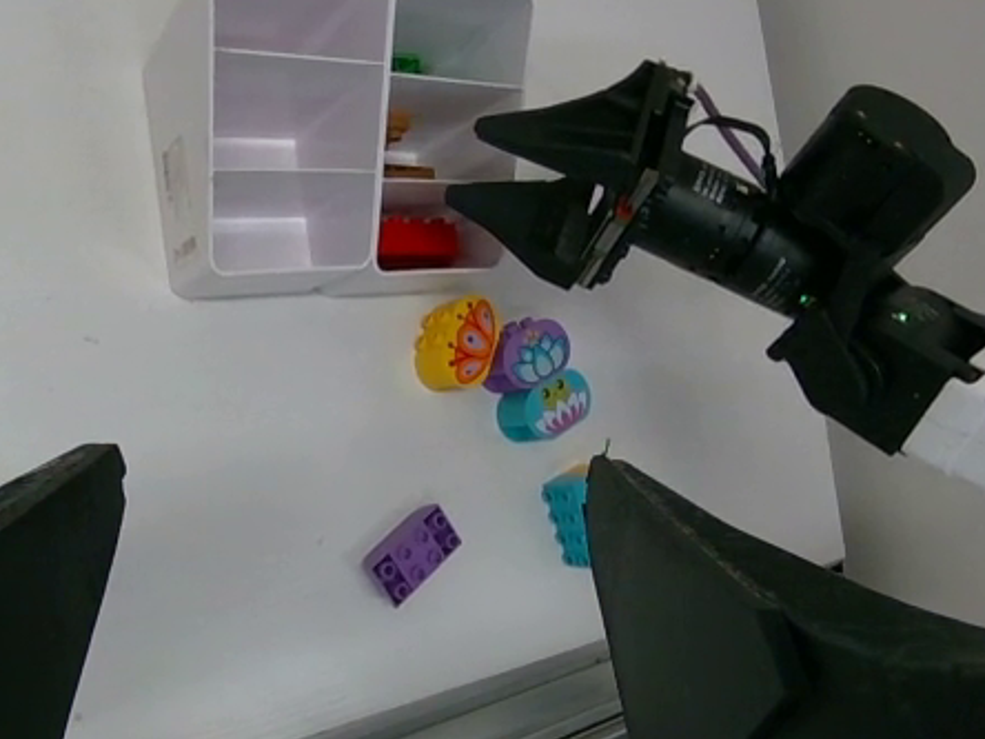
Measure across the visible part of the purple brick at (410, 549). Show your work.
True span ≈ 3.5 cm
Edges: (393, 532), (432, 571)
Apparent span = √((432 - 393)² + (571 - 532)²) = 55 px
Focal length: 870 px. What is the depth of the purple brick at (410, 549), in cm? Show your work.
Distance = focal length · true span / apparent span = 870 · 3.5 / 55 = 55.4 cm
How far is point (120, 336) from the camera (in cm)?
47.6
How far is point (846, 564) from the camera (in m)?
0.847
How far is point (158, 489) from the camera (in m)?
0.476
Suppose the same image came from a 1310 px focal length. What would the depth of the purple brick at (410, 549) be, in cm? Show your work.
Distance = focal length · true span / apparent span = 1310 · 3.5 / 55 = 83.4 cm
